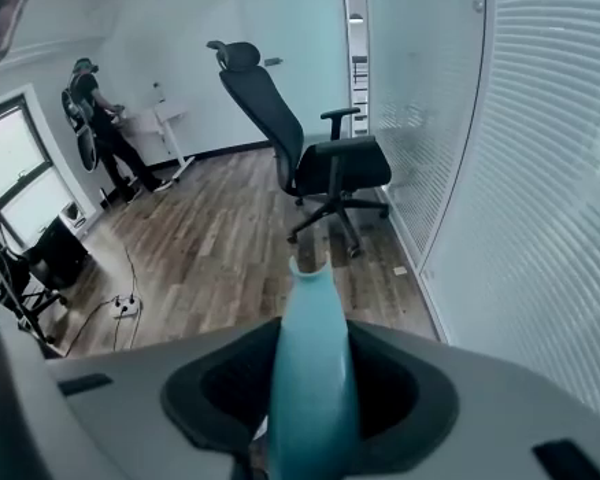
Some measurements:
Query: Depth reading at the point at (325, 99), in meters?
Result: 2.12 m
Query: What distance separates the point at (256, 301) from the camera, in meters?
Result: 1.08 m
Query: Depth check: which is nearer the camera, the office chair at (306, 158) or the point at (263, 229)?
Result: The office chair at (306, 158)
